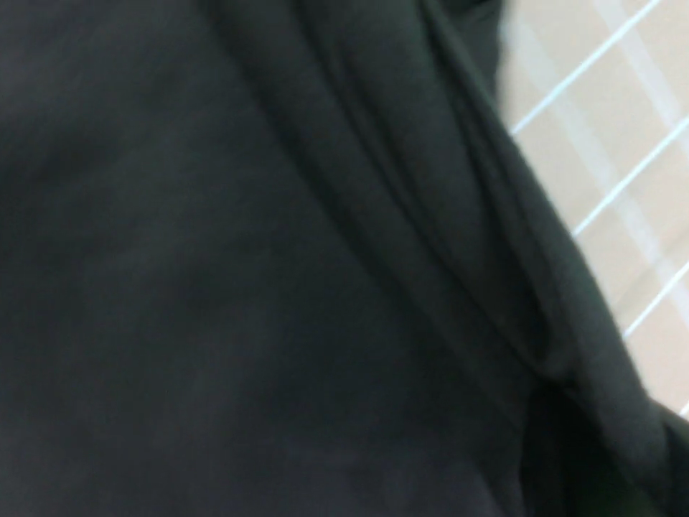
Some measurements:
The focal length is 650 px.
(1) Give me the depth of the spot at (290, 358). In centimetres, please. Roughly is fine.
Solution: 20 centimetres
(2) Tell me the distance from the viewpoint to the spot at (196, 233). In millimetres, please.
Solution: 203 millimetres
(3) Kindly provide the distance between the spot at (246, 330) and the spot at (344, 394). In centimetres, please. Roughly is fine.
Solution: 4 centimetres
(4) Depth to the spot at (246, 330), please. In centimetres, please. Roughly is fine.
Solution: 20 centimetres
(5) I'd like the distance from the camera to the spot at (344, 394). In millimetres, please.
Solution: 205 millimetres
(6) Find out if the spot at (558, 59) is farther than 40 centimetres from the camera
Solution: Nope
